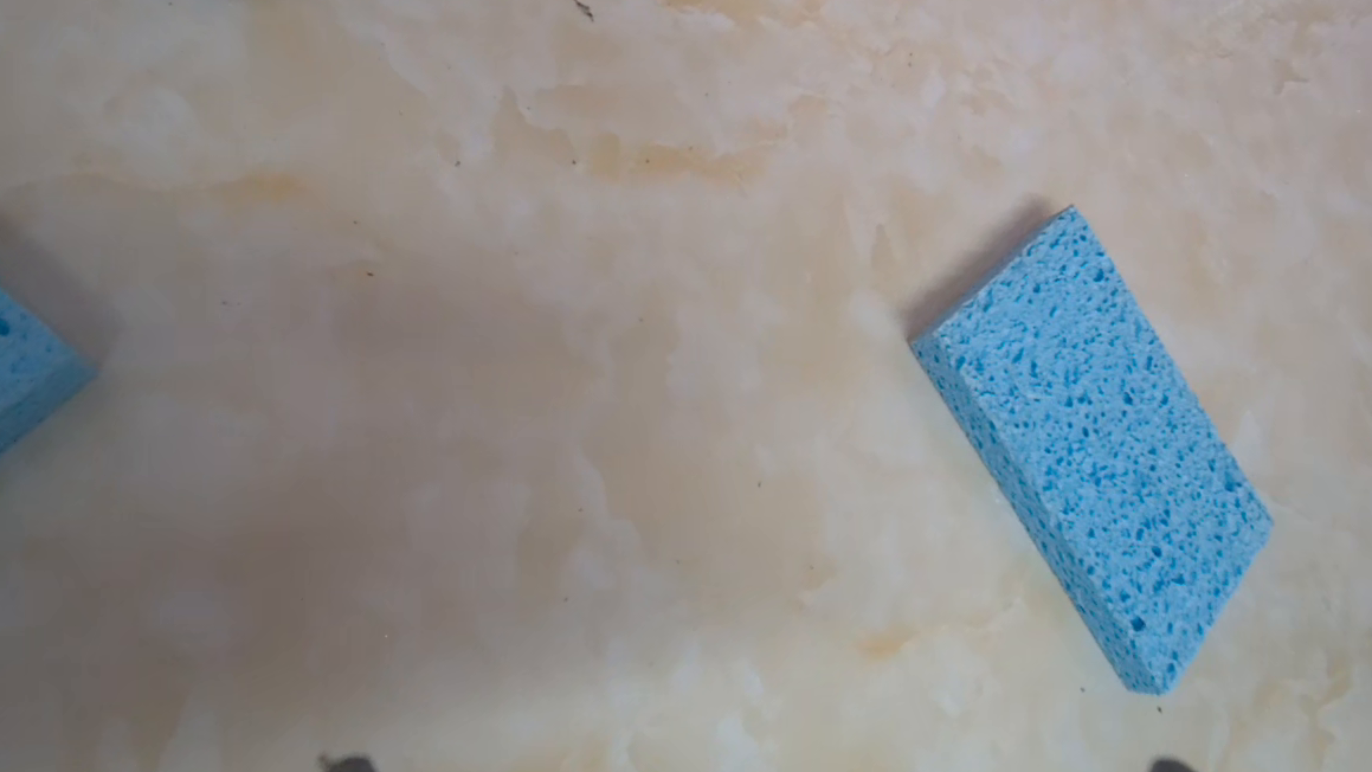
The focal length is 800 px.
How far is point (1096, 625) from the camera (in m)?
0.238
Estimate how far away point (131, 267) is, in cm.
16.5
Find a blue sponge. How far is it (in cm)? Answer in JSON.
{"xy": [1047, 364], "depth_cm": 24.0}
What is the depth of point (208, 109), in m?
0.177
